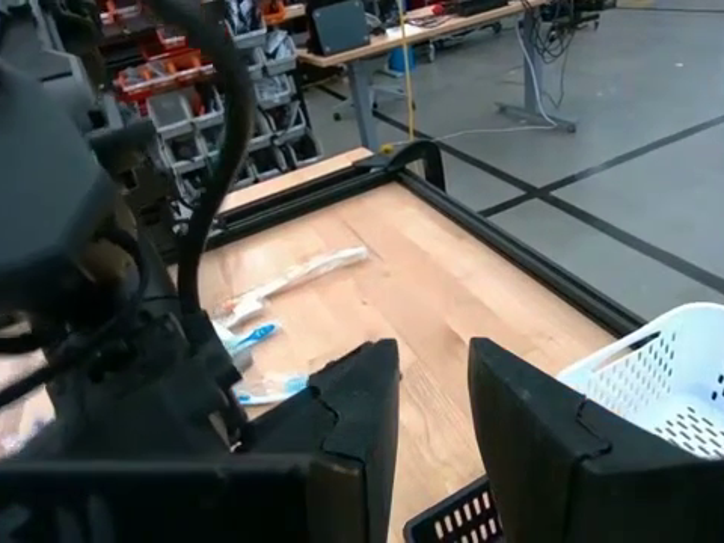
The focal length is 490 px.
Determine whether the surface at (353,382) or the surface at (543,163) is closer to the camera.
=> the surface at (353,382)
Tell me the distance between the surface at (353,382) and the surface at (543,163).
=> about 277.6 centimeters
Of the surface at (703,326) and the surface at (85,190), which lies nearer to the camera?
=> the surface at (85,190)
